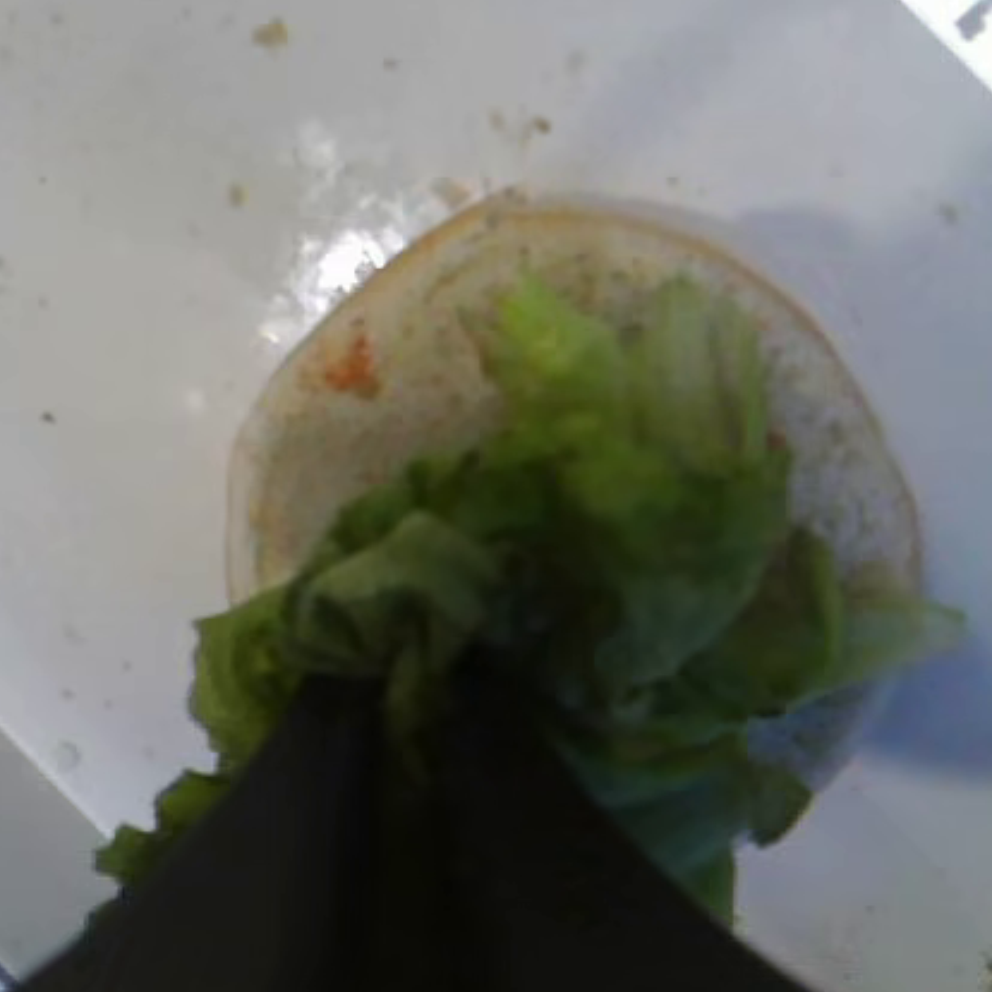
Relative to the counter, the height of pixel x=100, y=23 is 0.0 inches.
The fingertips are 1.9 inches off the counter.
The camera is 6.0 inches above the counter.
